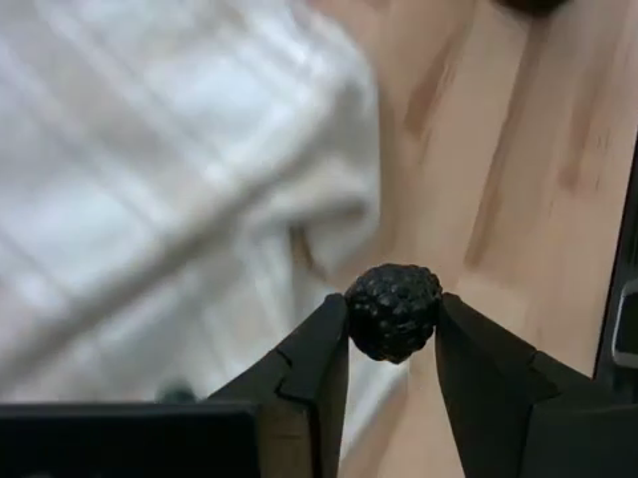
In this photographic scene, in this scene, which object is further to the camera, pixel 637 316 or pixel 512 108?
pixel 512 108

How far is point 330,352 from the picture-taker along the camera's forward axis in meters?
0.073

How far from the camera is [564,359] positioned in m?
0.226

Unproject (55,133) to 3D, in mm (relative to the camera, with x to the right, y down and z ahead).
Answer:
(-105, -42, 182)

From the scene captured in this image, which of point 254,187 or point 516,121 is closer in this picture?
point 254,187

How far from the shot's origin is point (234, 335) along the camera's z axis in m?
0.188

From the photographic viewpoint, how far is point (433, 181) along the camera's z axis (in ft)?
0.758

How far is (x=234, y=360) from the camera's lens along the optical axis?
18.7 centimetres

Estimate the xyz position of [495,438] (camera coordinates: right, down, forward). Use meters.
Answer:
(0.029, 0.033, 0.067)

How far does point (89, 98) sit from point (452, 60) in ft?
0.625

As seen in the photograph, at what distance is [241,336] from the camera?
188mm

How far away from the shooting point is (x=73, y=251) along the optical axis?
175mm

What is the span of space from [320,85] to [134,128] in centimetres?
8.1

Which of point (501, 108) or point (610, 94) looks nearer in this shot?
point (501, 108)

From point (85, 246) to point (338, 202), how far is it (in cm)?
10.1

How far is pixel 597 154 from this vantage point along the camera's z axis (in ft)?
0.846

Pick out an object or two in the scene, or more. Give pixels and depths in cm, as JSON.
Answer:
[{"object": "dark berry", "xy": [394, 311], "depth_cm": 9.7}]

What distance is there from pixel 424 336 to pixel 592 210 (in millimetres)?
211
